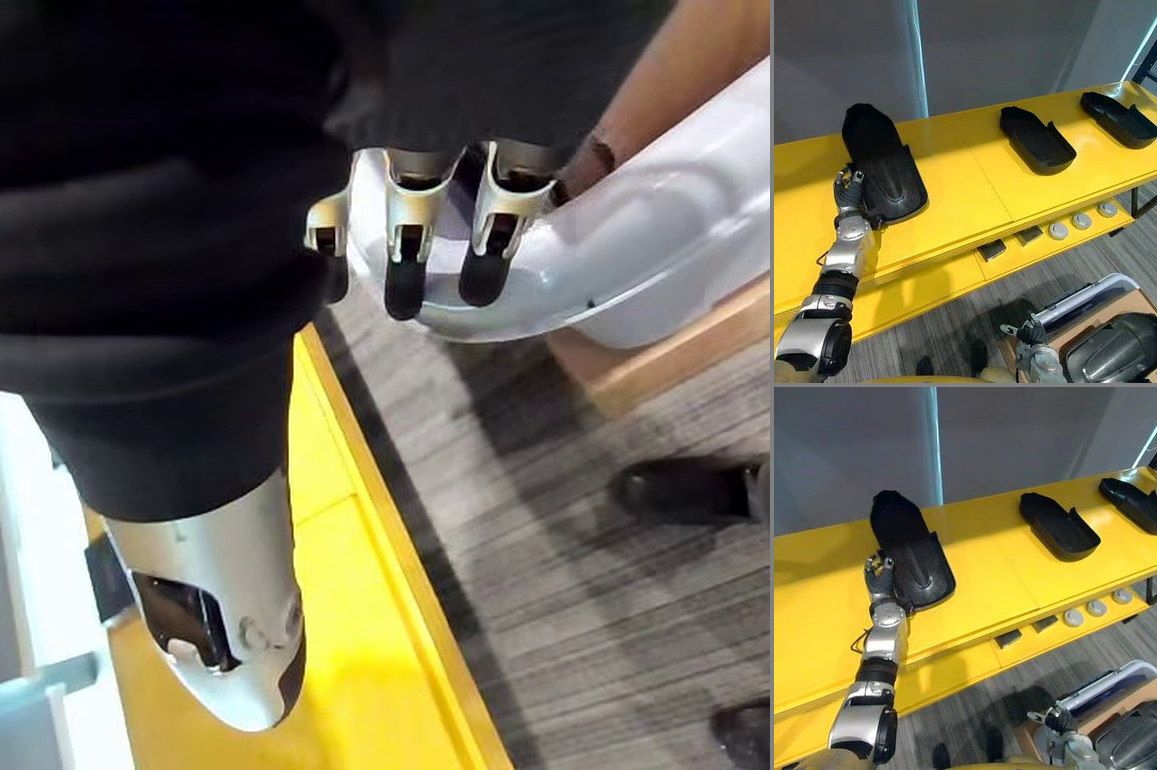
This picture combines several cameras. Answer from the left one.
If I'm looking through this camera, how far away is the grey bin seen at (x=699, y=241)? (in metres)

0.155 metres

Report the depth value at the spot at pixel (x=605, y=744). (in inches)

21.7 inches

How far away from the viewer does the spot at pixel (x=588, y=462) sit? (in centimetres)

60.5 centimetres

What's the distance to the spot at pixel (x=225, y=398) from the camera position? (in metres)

0.060 metres

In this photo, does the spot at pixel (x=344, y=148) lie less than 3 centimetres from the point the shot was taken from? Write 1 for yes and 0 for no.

0

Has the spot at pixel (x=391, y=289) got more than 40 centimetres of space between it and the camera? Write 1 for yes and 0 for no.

0

